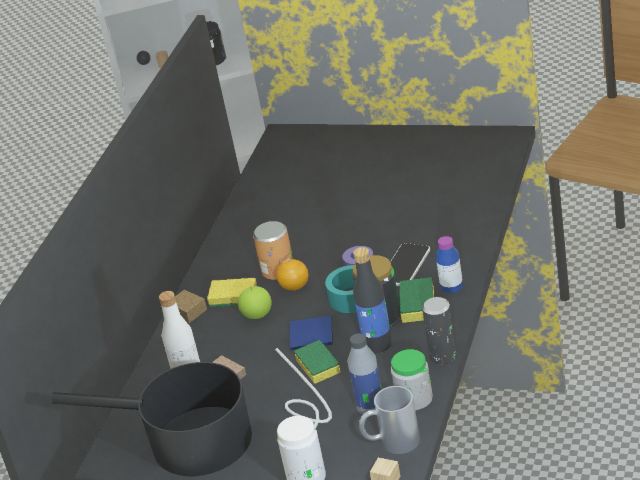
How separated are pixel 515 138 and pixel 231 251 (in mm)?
739

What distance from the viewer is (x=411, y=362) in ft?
9.922

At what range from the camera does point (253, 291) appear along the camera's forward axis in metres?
3.353

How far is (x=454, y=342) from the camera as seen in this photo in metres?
3.152

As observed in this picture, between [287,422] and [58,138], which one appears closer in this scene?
[287,422]

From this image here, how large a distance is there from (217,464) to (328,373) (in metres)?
0.312

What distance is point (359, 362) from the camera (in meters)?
3.009

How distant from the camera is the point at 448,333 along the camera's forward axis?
3121 mm

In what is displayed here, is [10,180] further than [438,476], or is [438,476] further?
[10,180]

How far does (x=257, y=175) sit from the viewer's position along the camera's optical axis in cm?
384.6

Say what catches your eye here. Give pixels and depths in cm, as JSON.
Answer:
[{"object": "can", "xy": [272, 247], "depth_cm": 343.0}, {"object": "box", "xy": [190, 305], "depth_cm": 340.7}]

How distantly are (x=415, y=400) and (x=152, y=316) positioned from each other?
33.80 inches

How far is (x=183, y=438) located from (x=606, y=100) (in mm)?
2104

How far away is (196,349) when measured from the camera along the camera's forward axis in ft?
10.441

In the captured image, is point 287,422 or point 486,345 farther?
point 486,345

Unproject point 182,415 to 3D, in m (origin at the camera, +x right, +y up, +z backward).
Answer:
(-0.271, -0.346, -3.158)

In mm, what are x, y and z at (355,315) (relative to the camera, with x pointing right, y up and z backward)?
(74, -157, -3338)

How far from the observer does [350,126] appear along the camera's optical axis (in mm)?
3962
